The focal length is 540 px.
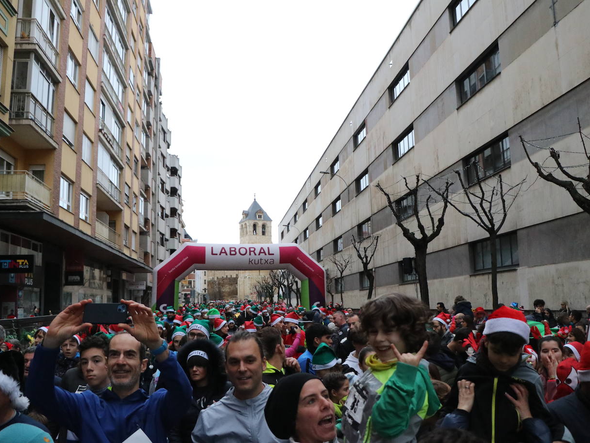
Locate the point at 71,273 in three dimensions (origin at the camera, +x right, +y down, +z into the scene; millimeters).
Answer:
(-10345, 2407, 24959)

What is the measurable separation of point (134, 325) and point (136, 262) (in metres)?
32.9

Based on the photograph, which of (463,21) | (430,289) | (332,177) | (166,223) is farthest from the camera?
(166,223)

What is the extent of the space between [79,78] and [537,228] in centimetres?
2029

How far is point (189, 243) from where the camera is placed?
23.8 metres

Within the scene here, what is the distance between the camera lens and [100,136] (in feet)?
92.1

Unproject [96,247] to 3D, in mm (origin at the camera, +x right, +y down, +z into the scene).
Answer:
(-9513, 1242, 25873)

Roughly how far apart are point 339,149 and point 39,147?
1099 inches

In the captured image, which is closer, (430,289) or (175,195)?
(430,289)

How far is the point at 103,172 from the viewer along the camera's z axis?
2916cm

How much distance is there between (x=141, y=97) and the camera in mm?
43303

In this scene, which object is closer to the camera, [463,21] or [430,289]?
[463,21]

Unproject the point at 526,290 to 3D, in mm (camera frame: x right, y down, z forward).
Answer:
(7622, 2263, 17831)

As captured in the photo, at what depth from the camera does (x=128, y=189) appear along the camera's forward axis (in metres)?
36.7

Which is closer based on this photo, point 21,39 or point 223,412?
point 223,412

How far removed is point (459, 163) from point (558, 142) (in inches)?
261

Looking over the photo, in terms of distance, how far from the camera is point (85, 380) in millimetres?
5517

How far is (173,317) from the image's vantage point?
53.6ft

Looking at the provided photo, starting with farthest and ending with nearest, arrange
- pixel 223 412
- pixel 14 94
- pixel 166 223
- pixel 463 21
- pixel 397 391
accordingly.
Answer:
pixel 166 223
pixel 463 21
pixel 14 94
pixel 223 412
pixel 397 391

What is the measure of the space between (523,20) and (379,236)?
667 inches

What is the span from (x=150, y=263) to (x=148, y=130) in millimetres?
11454

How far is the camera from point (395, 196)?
30.3m

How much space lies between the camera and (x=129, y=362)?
343 cm
